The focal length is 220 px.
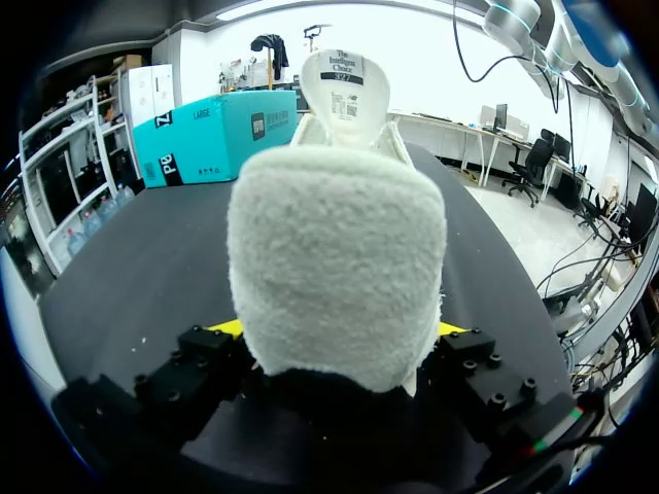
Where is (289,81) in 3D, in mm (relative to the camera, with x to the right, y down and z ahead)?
(-570, -2047, 2178)

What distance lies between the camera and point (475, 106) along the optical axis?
2198 millimetres

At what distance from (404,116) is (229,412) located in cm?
274.7

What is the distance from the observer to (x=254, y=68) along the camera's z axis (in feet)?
7.572

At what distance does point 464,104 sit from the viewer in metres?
2.224

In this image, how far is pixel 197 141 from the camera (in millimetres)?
293

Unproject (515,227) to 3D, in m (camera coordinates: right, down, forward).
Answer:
(1.754, -0.136, 1.560)

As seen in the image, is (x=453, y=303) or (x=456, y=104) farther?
(x=456, y=104)

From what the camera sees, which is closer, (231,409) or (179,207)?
(231,409)

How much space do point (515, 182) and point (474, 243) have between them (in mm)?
3247

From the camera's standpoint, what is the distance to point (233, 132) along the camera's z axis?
30.8cm

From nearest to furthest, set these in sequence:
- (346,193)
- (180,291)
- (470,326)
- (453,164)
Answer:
(346,193), (470,326), (180,291), (453,164)

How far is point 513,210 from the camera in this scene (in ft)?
6.030

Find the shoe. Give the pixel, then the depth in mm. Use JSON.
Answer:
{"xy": [334, 267], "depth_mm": 45}

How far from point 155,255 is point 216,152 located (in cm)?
20.6

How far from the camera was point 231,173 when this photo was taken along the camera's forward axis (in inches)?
13.15

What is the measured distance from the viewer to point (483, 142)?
7.754 ft

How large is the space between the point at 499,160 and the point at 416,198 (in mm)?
3840
